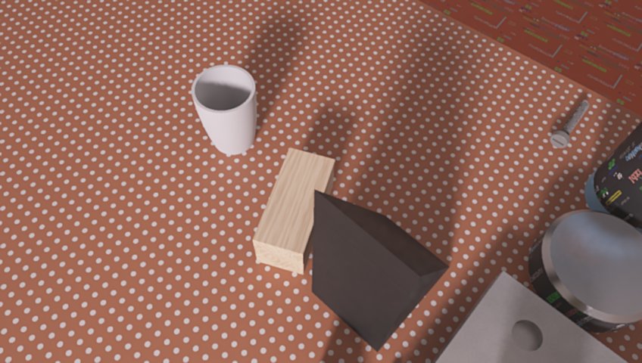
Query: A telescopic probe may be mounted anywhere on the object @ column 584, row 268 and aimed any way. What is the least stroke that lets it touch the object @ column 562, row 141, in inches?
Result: roughly 2.9 in
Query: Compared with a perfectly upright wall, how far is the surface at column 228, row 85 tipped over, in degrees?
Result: roughly 3 degrees
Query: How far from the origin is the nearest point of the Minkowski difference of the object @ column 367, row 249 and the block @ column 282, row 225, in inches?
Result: roughly 0.5 in
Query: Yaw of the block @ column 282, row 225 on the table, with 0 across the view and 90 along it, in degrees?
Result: roughly 73 degrees
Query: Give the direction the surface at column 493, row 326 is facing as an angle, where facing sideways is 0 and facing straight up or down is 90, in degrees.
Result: roughly 90 degrees
